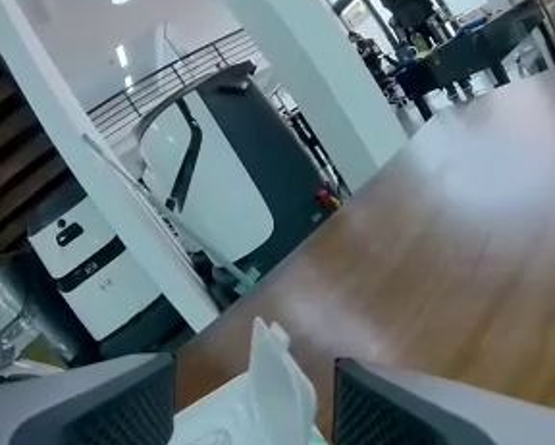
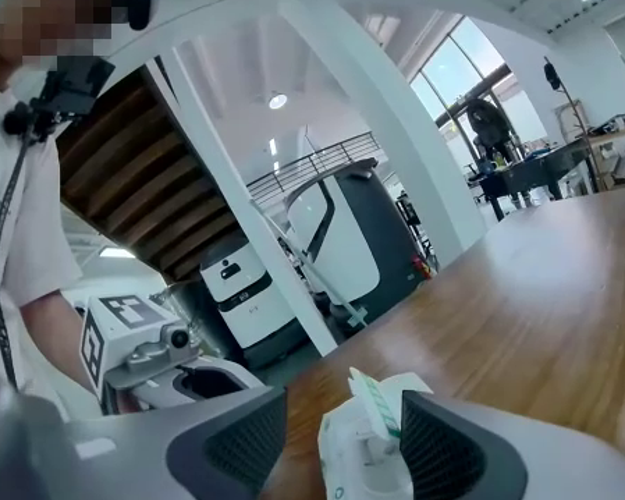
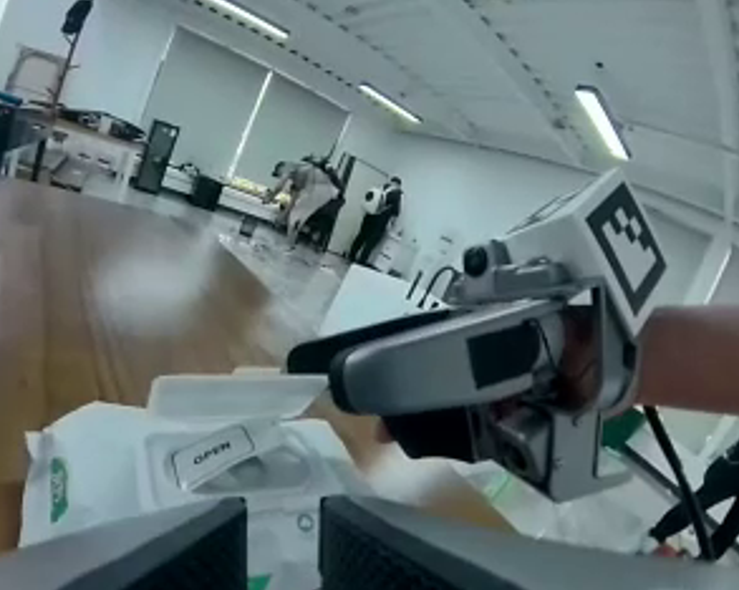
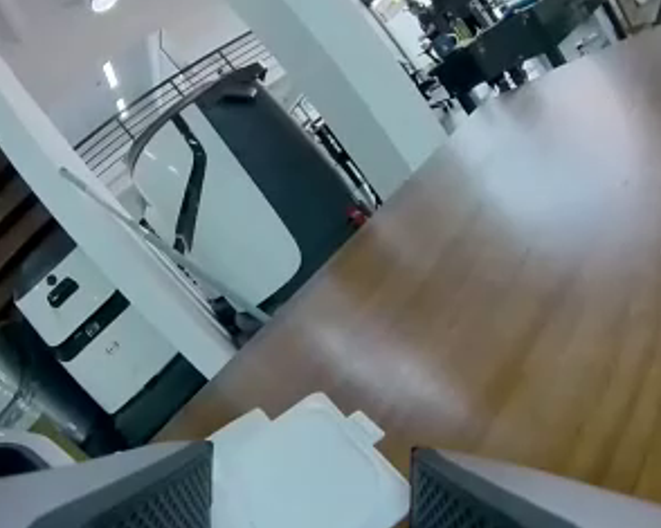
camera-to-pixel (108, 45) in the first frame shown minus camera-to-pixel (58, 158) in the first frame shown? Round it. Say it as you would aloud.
three hundred twenty centimetres

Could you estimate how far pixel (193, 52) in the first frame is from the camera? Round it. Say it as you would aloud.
six hundred forty-six centimetres

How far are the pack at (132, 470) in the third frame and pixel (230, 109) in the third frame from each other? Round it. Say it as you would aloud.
six hundred one centimetres

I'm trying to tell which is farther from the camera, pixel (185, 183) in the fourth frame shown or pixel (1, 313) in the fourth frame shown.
pixel (1, 313) in the fourth frame shown

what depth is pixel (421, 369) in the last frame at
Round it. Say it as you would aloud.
twenty centimetres

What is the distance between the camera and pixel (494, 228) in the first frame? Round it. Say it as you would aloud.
twenty-five centimetres

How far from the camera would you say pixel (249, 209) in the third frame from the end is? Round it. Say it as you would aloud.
one hundred four centimetres

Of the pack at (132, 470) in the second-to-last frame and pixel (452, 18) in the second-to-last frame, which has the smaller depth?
the pack at (132, 470) in the second-to-last frame

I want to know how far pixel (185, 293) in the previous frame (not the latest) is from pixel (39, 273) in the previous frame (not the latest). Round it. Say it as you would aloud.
twenty centimetres

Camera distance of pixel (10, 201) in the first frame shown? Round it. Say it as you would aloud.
one hundred ninety-one centimetres

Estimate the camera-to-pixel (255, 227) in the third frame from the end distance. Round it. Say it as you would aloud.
one hundred four centimetres

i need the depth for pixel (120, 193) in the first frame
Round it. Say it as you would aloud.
ninety-three centimetres

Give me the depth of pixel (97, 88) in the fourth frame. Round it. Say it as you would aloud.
five hundred twenty-nine centimetres

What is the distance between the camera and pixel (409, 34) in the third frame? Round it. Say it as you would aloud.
three hundred sixty-eight centimetres

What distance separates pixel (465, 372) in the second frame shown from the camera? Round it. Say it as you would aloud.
seventeen centimetres

